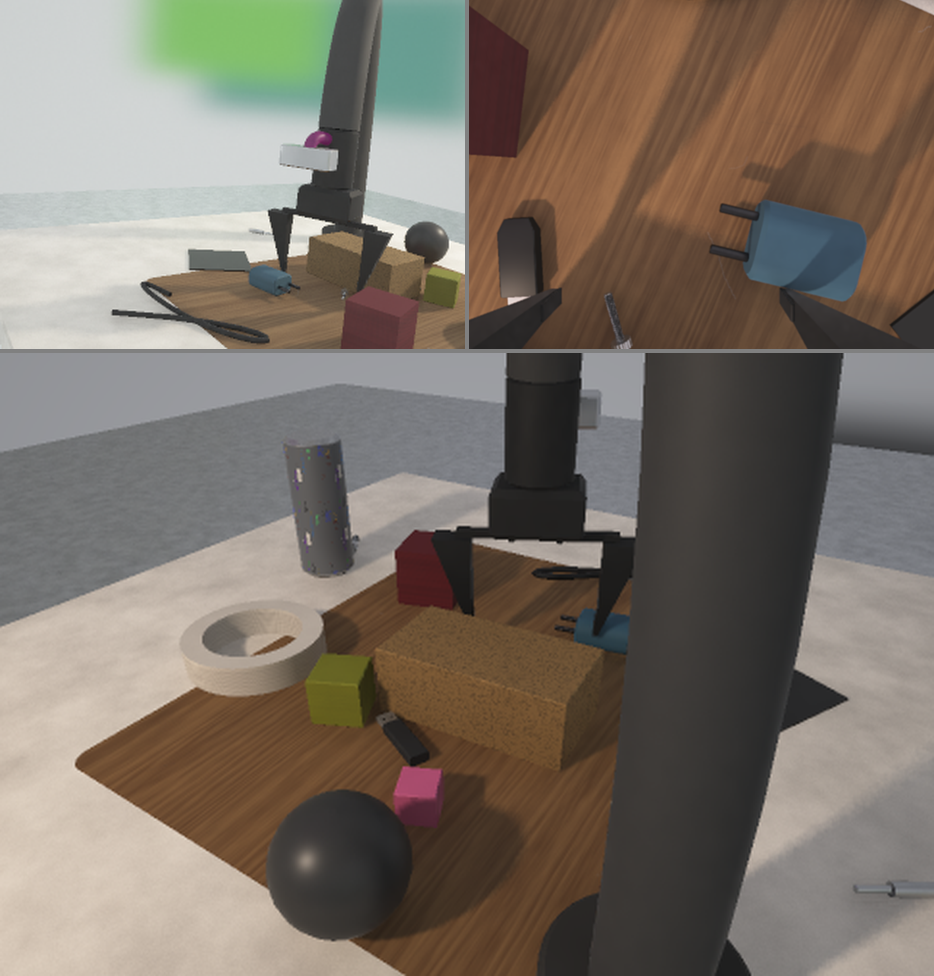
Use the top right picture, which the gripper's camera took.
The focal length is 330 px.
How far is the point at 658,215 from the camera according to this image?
6.37 inches

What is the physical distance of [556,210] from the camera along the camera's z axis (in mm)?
160

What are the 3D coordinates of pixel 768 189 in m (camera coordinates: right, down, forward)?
(0.033, 0.007, 0.164)

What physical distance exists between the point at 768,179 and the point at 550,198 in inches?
4.20

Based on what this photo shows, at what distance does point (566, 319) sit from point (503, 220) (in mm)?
57

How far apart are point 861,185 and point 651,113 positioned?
0.357 ft

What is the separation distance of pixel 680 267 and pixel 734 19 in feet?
0.407

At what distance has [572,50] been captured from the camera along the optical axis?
0.521ft

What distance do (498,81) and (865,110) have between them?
0.552ft

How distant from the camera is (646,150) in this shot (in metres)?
0.161

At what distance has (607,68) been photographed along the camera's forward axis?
0.524ft

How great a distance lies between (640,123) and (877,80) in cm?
11.8

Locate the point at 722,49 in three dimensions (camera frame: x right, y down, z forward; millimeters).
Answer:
(10, -61, 162)

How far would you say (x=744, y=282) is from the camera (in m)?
0.164

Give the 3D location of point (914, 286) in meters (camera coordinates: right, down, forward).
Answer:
(0.105, 0.055, 0.167)

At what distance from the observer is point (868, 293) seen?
0.547 ft

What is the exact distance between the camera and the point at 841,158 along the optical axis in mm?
165

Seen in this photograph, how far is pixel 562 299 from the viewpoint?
16.0 centimetres
